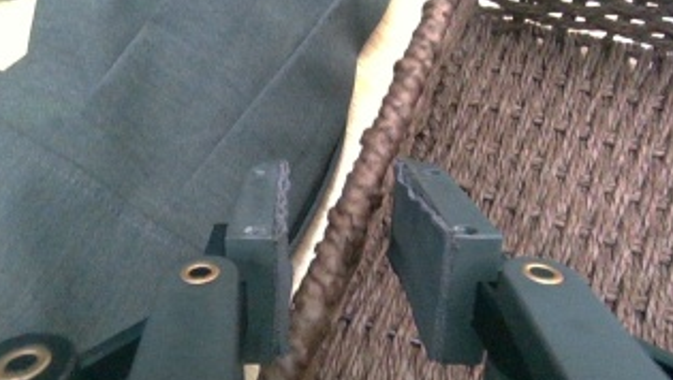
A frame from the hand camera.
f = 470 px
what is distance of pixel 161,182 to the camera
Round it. Approx. 17 centimeters
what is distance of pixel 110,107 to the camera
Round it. Approx. 17 centimeters
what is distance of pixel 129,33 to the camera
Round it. Approx. 18 centimeters
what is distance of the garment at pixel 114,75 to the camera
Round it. Approx. 17 centimeters
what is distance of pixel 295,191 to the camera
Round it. Approx. 21 centimeters
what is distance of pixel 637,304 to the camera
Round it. Approx. 19 centimeters
